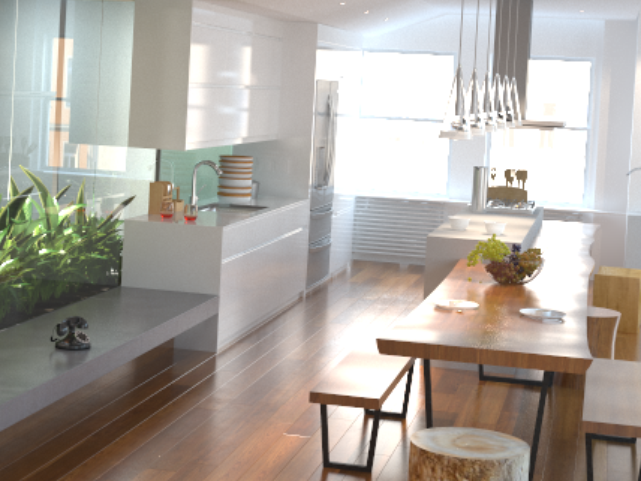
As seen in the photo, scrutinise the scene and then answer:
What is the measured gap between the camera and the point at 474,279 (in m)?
7.56

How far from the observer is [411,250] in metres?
13.4

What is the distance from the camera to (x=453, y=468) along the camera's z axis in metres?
5.04

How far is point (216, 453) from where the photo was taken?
6353 mm

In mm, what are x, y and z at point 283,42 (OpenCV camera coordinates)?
(-303, -1634, 10890)

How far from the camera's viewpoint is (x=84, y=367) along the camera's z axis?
6.41m

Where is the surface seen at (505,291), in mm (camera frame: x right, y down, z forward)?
(988, 268, 7173)

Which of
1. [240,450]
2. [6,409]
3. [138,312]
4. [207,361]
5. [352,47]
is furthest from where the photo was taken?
[352,47]

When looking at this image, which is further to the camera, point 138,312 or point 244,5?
point 244,5

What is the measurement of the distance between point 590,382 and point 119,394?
256cm

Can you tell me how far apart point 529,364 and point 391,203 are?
8012 millimetres

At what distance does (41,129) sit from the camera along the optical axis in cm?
731

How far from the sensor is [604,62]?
12.8 m

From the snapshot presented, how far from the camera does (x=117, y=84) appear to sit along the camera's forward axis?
8.39 m

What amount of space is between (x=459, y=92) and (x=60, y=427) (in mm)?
2557

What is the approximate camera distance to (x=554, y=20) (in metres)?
12.9

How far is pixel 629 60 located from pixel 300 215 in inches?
159

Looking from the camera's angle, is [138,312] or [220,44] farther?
[220,44]

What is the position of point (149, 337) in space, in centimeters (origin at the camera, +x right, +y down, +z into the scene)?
(-94, 53, 730)

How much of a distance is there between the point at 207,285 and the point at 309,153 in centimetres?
261

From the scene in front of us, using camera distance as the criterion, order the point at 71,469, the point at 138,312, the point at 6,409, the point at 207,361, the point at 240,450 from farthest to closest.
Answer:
the point at 207,361 > the point at 138,312 > the point at 240,450 > the point at 71,469 > the point at 6,409

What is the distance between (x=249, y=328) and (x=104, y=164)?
6.05 feet

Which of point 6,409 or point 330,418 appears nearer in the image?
point 6,409
